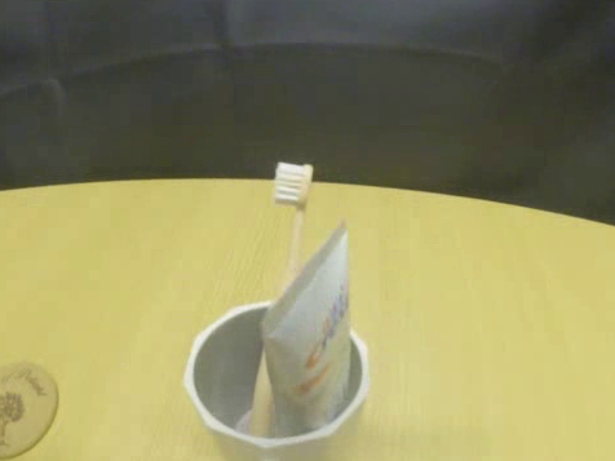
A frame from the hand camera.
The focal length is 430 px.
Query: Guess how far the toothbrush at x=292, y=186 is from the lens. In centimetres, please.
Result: approximately 17.9 centimeters
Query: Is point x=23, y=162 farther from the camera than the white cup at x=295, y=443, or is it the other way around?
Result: point x=23, y=162
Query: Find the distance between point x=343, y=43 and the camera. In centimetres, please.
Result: approximately 44.4 centimeters
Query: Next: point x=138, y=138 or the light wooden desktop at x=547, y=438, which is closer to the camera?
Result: the light wooden desktop at x=547, y=438
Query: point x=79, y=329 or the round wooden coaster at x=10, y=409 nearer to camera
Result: the round wooden coaster at x=10, y=409
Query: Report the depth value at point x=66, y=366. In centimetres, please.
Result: approximately 27.0 centimeters
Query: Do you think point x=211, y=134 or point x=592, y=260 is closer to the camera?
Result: point x=592, y=260
